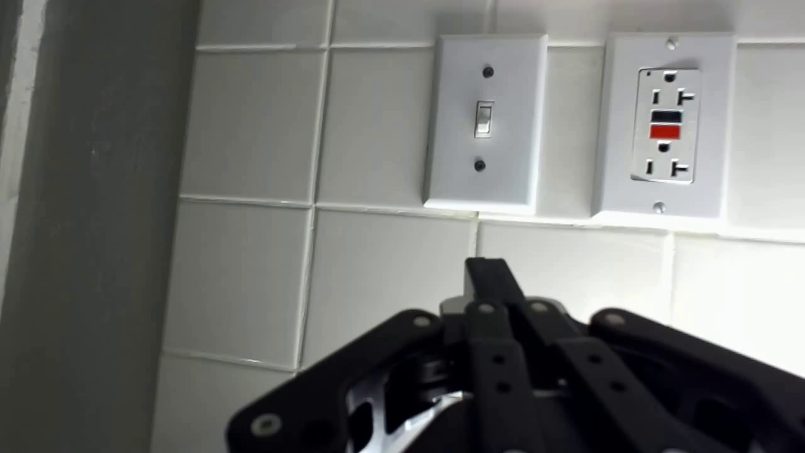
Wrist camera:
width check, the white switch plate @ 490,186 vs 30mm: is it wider Yes
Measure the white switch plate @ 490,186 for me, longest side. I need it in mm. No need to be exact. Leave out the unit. 113
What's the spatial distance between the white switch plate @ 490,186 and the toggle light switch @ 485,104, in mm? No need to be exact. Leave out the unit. 52
